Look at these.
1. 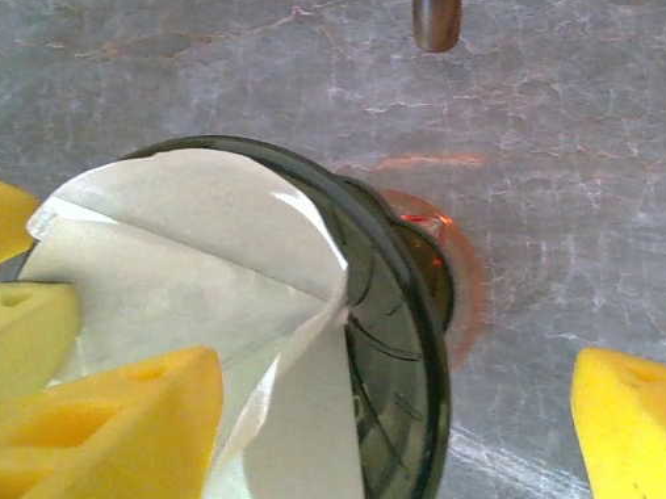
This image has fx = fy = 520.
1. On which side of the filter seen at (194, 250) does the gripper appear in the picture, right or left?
right
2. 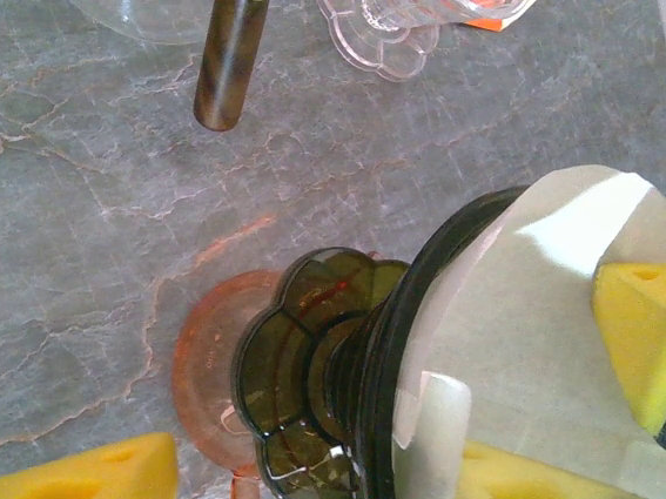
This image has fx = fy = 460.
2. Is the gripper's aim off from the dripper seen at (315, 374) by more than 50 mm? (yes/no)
no
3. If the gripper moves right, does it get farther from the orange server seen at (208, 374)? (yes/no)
yes
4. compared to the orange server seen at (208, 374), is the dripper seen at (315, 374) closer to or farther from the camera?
closer
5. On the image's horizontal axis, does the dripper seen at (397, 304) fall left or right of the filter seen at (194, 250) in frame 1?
right
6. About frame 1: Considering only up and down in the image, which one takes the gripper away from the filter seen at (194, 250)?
down
